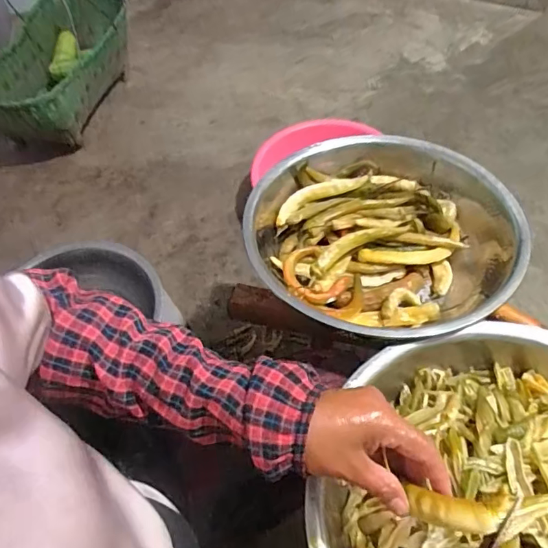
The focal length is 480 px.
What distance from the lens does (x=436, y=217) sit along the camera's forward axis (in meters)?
0.682

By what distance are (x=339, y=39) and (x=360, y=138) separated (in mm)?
1193

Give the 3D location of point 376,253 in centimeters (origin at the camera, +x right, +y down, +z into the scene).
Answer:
(13.8, -2.7, 64.6)

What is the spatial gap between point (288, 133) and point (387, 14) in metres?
0.956

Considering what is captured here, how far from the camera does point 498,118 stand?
4.716 ft

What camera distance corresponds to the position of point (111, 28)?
134.8 centimetres

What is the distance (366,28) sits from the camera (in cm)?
176.1

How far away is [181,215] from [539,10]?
156.3 centimetres

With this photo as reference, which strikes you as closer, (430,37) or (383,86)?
(383,86)

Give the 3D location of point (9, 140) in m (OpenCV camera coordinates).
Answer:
(-0.774, -0.391, 1.397)

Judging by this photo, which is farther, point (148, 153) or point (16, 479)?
point (148, 153)

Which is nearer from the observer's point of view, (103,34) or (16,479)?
(16,479)

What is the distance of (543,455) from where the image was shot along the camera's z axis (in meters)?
0.444

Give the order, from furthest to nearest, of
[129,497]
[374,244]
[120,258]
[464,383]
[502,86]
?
[502,86]
[120,258]
[374,244]
[464,383]
[129,497]

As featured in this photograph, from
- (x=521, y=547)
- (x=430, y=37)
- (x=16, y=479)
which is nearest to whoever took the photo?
(x=16, y=479)

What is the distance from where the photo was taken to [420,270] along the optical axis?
660 millimetres

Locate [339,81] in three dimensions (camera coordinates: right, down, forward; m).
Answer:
(0.208, -0.617, 1.546)

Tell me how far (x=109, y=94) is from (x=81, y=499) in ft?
5.157

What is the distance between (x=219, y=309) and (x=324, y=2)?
1.402 m

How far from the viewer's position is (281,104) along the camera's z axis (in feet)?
4.691

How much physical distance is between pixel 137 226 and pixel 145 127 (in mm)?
338

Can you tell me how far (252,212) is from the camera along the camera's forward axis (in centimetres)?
59.4

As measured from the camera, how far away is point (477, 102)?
4.878 feet
